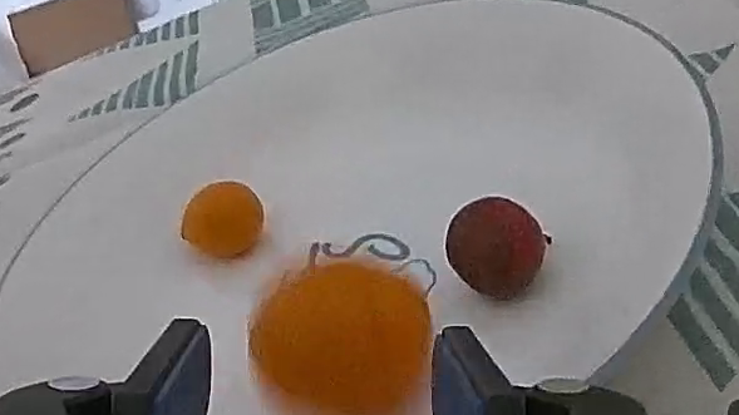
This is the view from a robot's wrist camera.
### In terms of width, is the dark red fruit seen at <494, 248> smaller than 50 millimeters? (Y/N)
Y

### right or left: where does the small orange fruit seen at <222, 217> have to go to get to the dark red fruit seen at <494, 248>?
right

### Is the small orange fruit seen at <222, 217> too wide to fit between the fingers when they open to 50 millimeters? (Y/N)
N

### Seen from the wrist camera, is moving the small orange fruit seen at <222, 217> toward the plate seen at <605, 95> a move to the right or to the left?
right

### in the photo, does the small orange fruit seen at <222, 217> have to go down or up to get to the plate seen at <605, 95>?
up

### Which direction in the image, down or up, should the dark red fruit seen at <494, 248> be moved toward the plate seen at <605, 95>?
up

